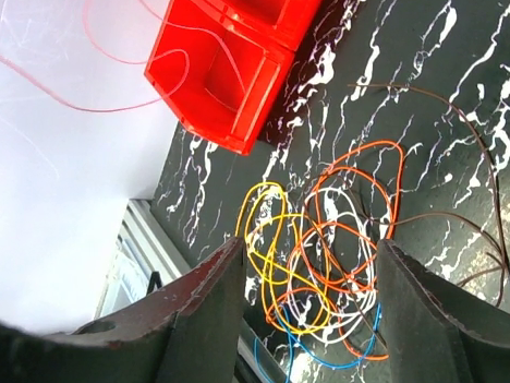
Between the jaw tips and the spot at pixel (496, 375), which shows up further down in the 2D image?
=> The spot at pixel (496, 375) is further down in the 2D image.
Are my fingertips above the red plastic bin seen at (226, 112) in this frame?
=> No.
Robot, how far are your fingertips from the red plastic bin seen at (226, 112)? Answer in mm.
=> 398 mm away.
